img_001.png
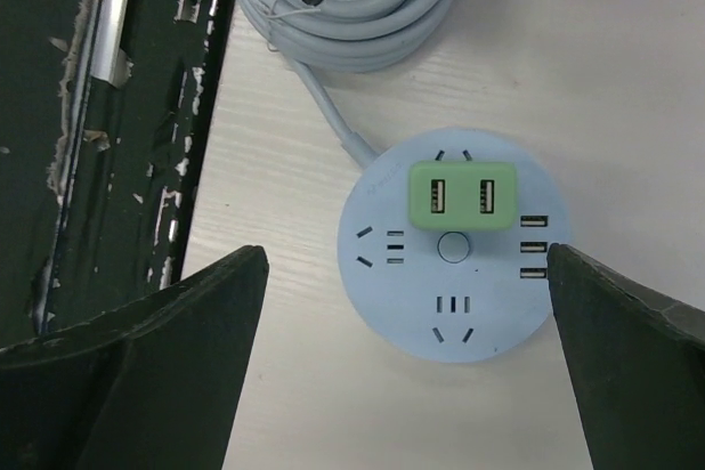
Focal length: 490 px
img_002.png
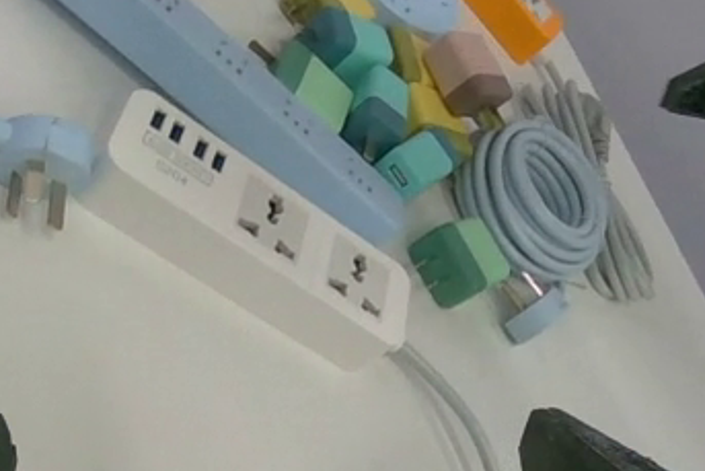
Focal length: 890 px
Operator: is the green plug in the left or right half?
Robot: Right
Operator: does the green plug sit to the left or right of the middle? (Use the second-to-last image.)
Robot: Right
